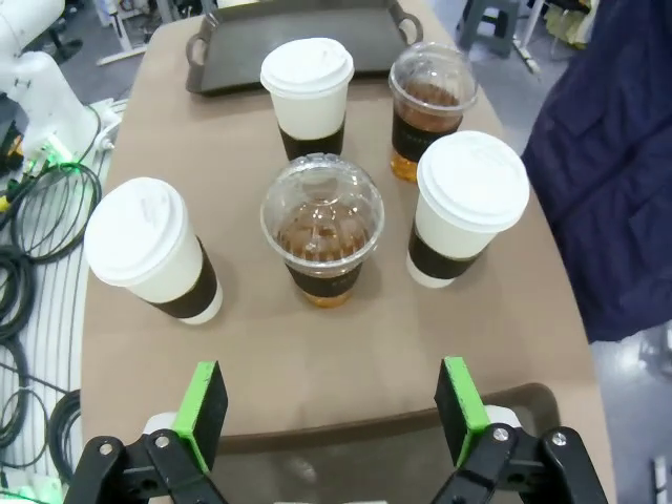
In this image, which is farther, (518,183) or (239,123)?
(239,123)

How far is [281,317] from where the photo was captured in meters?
0.393

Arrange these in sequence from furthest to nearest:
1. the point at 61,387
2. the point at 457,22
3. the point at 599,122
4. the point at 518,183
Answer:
1. the point at 457,22
2. the point at 61,387
3. the point at 599,122
4. the point at 518,183

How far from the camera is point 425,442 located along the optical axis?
0.335m

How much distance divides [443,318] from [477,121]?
1.033ft

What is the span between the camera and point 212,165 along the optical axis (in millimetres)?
482

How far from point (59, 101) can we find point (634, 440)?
2159 mm

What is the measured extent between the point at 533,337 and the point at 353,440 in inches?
8.91

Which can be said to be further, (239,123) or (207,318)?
(239,123)

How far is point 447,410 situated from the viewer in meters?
0.118

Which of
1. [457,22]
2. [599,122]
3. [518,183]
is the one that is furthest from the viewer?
[457,22]

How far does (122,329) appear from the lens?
38.6cm

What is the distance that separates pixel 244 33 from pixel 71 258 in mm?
530

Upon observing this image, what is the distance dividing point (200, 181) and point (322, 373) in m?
0.292

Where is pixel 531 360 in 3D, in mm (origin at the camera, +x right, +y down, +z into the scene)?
(214, 109, 370)

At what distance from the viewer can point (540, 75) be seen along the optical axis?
74.87 inches

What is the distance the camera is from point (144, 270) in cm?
24.1

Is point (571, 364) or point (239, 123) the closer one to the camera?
point (571, 364)

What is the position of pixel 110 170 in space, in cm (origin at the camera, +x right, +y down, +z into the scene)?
(-33.5, -13.5, 48.5)

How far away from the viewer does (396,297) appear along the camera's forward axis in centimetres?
40.3

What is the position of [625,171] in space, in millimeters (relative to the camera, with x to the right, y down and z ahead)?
(320, -100, 328)

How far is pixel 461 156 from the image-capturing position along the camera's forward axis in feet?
0.893

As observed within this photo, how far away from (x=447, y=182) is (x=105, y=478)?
262 millimetres
